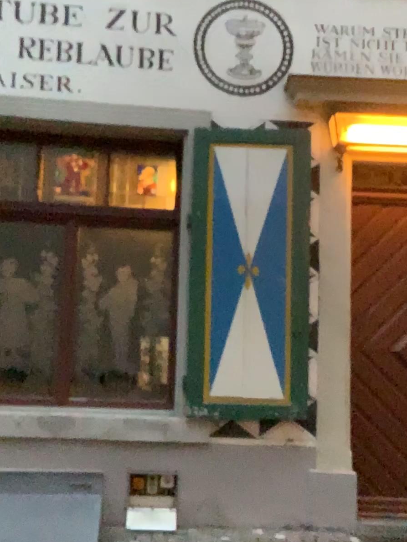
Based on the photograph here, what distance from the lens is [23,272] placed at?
497 cm

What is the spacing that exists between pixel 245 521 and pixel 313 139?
2.54 m

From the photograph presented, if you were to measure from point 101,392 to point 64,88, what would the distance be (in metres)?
2.04

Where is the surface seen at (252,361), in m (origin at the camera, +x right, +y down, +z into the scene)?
(0.31, 0.58, 4.68)

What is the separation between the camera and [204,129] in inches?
194

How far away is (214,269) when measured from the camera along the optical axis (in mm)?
4723

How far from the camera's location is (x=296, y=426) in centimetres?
471

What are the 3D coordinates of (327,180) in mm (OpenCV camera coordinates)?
(840, -612, 4961)

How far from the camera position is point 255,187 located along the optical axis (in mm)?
4832

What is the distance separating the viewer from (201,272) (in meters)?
4.76

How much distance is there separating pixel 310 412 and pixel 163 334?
1.11 m

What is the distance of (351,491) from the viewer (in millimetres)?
4678

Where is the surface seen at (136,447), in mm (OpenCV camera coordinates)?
(-431, 1127, 4665)

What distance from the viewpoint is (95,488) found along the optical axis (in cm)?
456

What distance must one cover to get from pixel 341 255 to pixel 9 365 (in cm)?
233

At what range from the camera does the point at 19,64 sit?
16.4 feet
